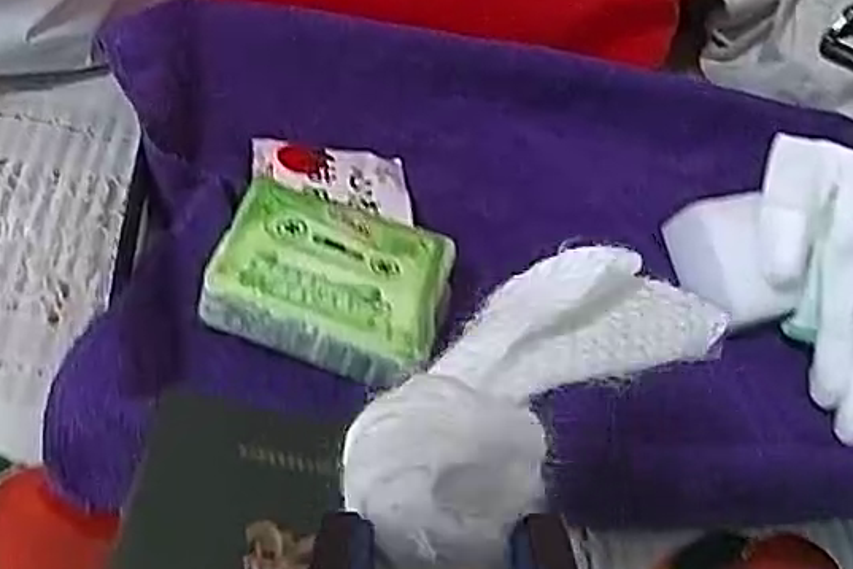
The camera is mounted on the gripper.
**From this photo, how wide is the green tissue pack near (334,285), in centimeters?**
about 7 cm

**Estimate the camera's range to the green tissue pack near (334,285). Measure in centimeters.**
about 31 cm

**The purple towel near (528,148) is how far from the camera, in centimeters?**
about 43 cm

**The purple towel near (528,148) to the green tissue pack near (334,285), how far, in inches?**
about 6 in

